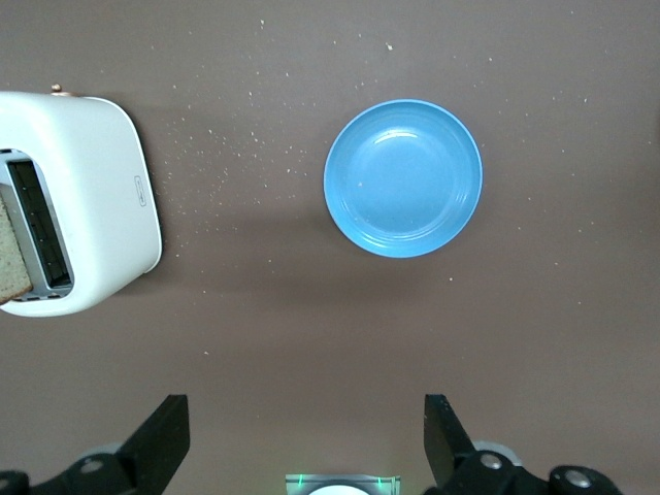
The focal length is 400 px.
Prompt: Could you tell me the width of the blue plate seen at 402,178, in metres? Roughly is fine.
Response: Approximately 0.20 m.

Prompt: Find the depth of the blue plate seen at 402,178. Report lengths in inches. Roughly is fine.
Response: Approximately 20 in.

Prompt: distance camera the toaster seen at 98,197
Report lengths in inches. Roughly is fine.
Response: Approximately 16 in.

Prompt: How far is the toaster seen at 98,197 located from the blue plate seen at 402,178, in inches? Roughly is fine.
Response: Approximately 14 in.

